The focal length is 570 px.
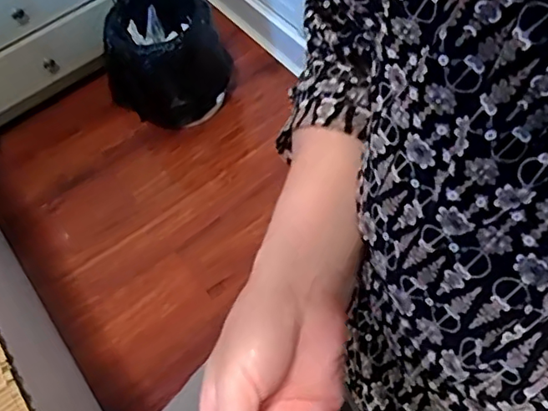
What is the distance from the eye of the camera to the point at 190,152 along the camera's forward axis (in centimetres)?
133.9

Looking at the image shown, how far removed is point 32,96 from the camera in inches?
55.97

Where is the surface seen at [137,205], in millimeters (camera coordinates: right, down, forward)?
(-306, -1, 1279)

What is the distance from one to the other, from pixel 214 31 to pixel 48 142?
0.558m

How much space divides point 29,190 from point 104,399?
19.76 inches

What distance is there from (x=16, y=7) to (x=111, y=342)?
0.753 metres

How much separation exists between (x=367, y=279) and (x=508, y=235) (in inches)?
5.33

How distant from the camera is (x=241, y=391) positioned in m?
0.291

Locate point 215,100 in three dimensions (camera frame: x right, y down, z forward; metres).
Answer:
(-0.143, -0.259, 1.400)

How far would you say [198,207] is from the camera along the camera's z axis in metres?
1.248

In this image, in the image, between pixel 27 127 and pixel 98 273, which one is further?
pixel 27 127

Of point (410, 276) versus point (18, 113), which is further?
point (18, 113)

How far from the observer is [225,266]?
1.143 m

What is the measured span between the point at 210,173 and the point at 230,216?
13.2 cm

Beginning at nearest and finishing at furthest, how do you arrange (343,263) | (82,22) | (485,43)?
1. (485,43)
2. (343,263)
3. (82,22)

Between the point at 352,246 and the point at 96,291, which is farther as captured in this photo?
the point at 96,291

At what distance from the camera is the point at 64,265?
3.880ft

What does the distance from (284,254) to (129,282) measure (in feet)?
2.930

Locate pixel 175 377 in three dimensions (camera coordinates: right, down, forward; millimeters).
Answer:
(-180, 314, 1053)

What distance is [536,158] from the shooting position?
0.697 ft

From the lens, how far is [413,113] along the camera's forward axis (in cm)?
24.7

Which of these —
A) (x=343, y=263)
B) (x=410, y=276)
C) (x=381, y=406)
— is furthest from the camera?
(x=381, y=406)

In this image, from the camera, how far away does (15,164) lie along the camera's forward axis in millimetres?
1442
